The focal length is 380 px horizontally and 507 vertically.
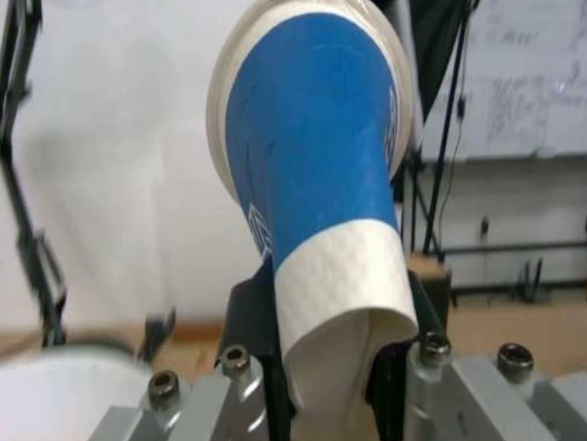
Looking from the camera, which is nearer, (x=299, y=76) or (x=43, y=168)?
(x=299, y=76)

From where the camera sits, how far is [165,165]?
56.3 cm

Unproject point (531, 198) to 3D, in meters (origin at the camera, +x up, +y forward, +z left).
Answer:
(0.106, 2.478, -1.550)

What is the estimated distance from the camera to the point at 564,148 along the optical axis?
235.4 cm

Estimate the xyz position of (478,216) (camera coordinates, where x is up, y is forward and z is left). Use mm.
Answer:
(18, 2481, -1209)

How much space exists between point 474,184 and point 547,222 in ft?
1.857

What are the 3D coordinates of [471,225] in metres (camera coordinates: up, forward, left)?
(-0.028, 2.496, -1.171)

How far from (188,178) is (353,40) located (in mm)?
473

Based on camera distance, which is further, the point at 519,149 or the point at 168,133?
the point at 519,149

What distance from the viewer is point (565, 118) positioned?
2320mm

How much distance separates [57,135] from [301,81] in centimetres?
57.3

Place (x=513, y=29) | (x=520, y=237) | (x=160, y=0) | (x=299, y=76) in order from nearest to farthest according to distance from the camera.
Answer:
(x=299, y=76), (x=160, y=0), (x=513, y=29), (x=520, y=237)

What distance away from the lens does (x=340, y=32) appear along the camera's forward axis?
0.128 metres

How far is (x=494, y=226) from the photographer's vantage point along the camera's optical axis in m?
2.502

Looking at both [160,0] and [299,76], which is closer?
[299,76]

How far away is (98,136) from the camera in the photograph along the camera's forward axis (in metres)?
0.558

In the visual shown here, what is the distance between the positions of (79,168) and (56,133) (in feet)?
0.158

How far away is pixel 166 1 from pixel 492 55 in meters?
2.225

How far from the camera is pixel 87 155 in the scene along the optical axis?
56.6 centimetres

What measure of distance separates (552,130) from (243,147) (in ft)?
9.024

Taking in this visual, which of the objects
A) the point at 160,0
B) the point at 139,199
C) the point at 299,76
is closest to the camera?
the point at 299,76

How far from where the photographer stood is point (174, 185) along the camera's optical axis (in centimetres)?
57.3

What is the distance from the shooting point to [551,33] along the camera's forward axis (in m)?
2.167
